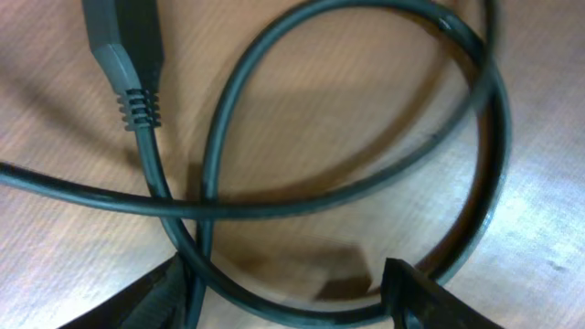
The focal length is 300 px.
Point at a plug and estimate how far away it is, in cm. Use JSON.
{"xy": [122, 26], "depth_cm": 7.9}
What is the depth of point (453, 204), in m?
0.11
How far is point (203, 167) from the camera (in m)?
0.10
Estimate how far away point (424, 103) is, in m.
0.10
